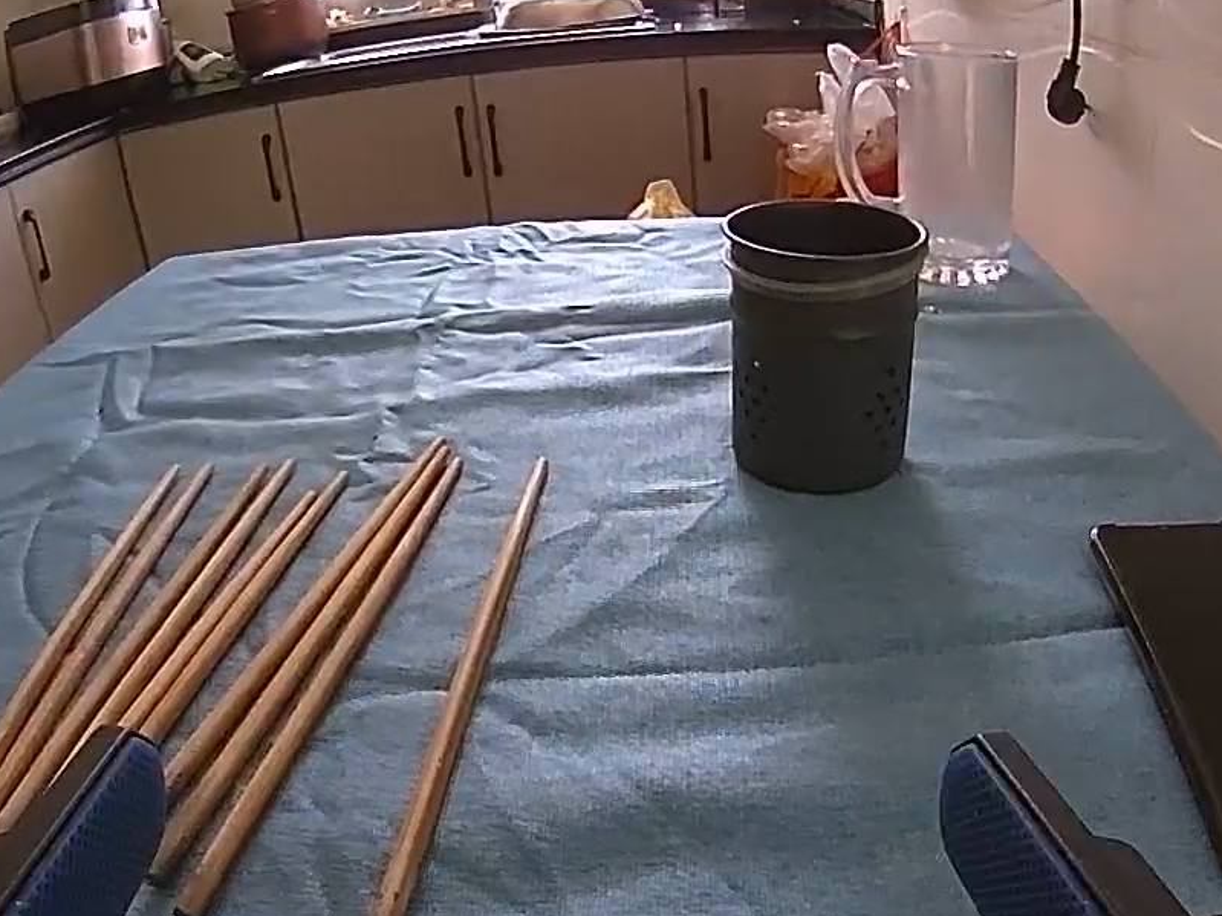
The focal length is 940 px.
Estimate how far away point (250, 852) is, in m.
0.233
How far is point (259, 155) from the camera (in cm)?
162.3
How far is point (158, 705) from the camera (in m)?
0.280
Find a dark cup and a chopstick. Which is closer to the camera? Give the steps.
Dark cup: at (819, 272), depth ≈ 31.8 cm
Chopstick: at (412, 846), depth ≈ 22.6 cm
Comparison: 22.6 < 31.8
Closer: chopstick
